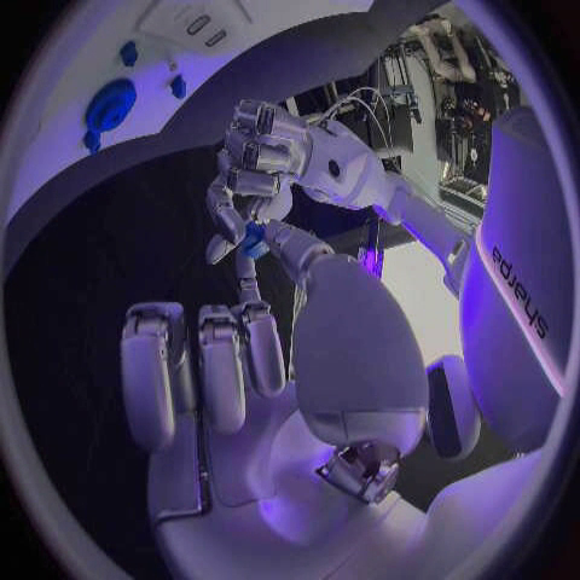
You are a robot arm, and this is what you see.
the spot at 423,226 to the spot at 163,143 depth separation - 7.6cm
the spot at 390,235 to the spot at 228,111 depth separation - 174.8cm
the spot at 167,209 to the spot at 138,278 depth separation - 15.6cm
depth of the spot at 177,208 - 73.5cm
